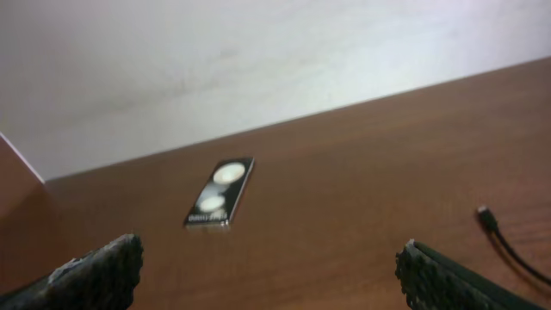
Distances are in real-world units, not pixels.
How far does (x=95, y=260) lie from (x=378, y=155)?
419 millimetres

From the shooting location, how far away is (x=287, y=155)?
50.3cm

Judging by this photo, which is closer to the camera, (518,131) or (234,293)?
(234,293)

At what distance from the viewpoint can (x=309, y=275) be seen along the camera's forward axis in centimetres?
28.4

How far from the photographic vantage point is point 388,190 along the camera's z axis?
362 mm

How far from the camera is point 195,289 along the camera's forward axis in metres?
0.30

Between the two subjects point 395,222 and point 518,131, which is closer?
point 395,222

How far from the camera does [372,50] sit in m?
0.57

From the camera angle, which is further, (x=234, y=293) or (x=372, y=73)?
(x=372, y=73)

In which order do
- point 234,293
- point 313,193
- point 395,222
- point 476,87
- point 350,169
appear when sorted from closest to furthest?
point 234,293 < point 395,222 < point 313,193 < point 350,169 < point 476,87

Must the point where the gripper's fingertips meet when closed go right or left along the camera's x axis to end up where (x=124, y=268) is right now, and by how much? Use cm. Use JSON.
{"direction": "left", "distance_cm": 4.6}

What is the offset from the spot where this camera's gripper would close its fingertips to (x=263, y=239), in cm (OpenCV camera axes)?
(-1.4, 6.9, 24.5)

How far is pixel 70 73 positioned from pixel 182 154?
0.893 feet

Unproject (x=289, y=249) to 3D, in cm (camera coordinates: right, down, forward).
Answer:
(1.5, 10.7, 31.8)

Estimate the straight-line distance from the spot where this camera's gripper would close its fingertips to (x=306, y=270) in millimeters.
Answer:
215

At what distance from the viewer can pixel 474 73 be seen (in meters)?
0.60

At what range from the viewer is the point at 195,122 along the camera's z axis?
620 millimetres

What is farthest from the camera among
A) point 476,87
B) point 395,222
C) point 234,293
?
point 476,87

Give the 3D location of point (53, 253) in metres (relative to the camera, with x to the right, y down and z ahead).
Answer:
(-0.335, 0.148, 0.417)

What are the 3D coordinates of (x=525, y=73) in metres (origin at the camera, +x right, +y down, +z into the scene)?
(0.497, -0.163, 0.551)

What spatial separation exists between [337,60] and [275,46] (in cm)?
13.2

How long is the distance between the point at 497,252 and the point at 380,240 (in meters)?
0.10

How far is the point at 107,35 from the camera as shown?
0.53 meters

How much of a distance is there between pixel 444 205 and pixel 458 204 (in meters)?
0.01

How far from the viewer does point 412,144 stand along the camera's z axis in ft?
1.44

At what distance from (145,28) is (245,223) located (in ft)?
1.38

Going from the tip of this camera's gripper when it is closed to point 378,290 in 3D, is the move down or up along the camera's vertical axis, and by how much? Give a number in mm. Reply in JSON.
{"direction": "down", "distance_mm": 89}
